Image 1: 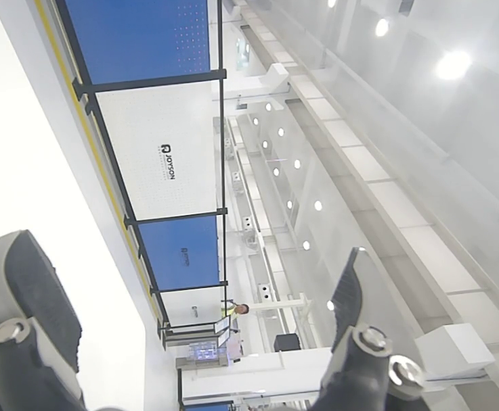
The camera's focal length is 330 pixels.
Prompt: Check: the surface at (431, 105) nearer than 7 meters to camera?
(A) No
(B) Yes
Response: B

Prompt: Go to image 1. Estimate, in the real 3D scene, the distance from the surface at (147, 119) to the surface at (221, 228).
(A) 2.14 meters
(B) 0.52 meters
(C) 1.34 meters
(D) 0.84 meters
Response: C

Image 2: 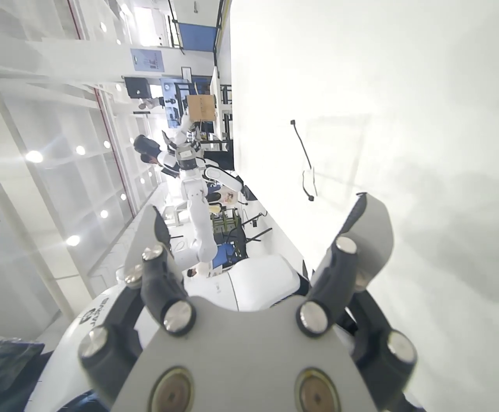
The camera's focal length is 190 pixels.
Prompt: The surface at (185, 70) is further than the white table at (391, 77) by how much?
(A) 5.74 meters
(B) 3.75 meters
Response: B

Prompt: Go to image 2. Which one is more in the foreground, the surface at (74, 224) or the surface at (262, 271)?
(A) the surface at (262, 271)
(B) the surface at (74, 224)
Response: A

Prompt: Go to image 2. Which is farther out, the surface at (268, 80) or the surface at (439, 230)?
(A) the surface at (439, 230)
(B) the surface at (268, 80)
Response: B

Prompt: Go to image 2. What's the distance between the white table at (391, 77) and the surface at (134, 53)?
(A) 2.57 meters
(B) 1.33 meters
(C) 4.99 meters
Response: C

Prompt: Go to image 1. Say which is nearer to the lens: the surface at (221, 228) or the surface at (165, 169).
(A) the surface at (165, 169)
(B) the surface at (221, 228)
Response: A

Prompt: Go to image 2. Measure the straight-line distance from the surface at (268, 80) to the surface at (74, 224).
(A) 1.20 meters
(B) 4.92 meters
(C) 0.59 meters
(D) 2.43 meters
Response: B

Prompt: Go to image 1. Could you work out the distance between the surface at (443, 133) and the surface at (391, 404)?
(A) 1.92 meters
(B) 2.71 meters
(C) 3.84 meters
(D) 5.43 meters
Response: C

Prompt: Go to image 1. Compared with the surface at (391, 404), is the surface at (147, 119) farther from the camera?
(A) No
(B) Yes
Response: B

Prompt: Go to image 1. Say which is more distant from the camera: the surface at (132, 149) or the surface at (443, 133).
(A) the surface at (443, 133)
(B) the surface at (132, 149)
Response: A

